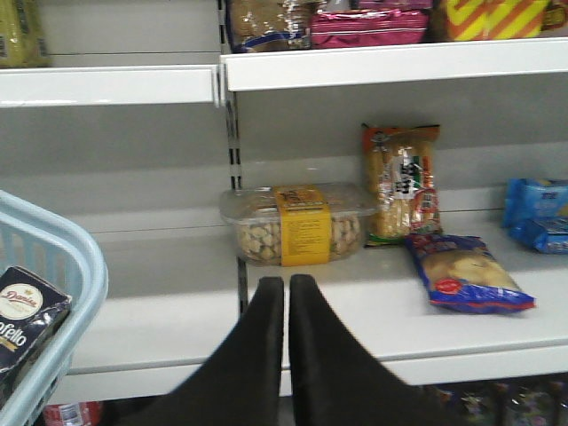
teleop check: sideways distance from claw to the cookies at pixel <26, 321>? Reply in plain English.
With respect to the gripper tips, the lateral displacement of the cookies at pixel <26, 321> is 14.6 cm to the left.
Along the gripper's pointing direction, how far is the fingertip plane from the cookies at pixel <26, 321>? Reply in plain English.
Looking down the gripper's axis, the fingertips are behind the cookies at pixel <26, 321> by 10.8 cm.
